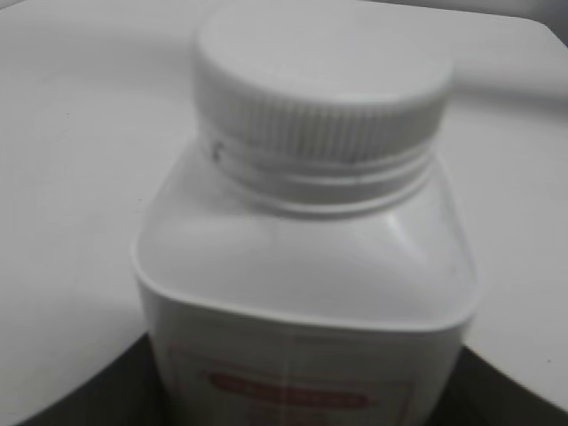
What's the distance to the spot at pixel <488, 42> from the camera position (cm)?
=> Approximately 44.0 cm
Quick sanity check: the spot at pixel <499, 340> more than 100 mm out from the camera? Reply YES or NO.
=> YES
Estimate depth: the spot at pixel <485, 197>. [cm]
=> Approximately 23.6 cm
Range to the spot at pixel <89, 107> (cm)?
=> Approximately 26.9 cm
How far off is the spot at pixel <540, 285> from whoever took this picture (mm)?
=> Approximately 187 mm
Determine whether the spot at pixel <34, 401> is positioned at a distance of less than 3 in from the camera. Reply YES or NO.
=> NO
